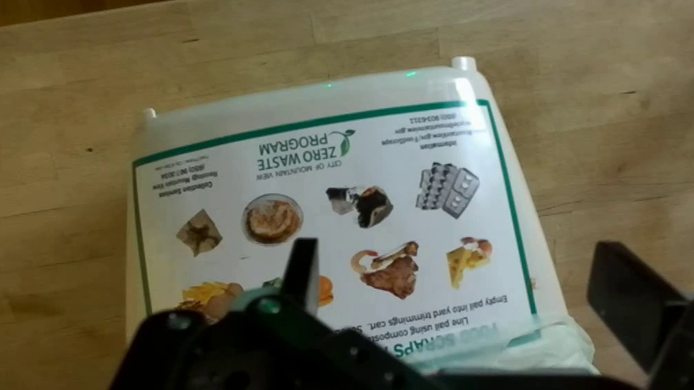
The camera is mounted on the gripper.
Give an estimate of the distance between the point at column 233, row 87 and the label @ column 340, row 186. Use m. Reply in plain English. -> It comes to 0.185 meters.
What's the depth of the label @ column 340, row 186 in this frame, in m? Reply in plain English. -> About 0.243 meters from the camera.
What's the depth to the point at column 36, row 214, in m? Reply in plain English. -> The point at column 36, row 214 sits about 0.416 meters away.
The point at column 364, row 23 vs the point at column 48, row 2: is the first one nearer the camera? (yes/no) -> Yes.
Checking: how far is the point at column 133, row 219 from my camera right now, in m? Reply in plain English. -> Roughly 0.267 meters.
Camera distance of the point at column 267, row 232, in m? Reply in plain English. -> Roughly 0.243 meters from the viewpoint.
